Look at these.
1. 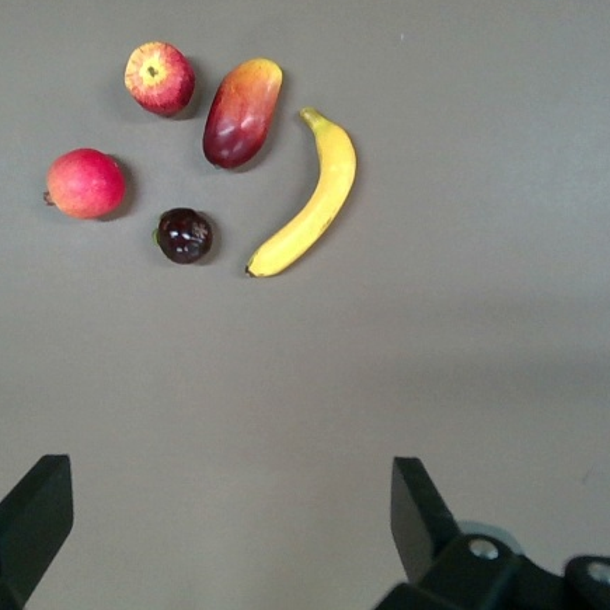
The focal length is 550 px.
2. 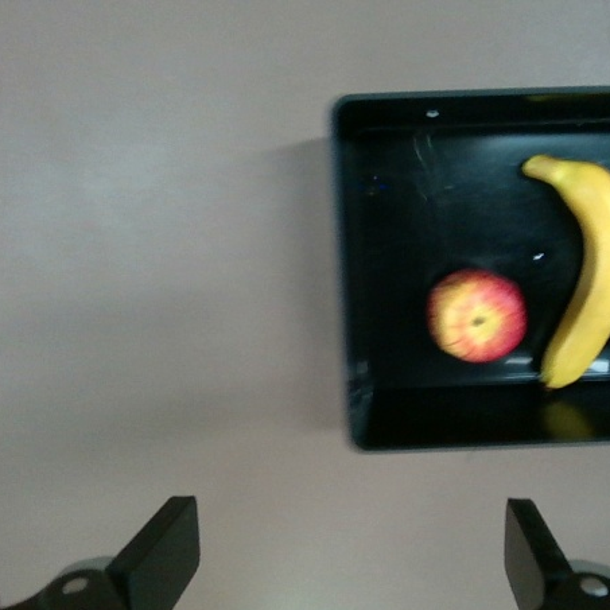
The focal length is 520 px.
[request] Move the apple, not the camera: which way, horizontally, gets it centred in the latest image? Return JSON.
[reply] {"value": "left"}
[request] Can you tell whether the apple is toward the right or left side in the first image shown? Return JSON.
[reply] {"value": "left"}
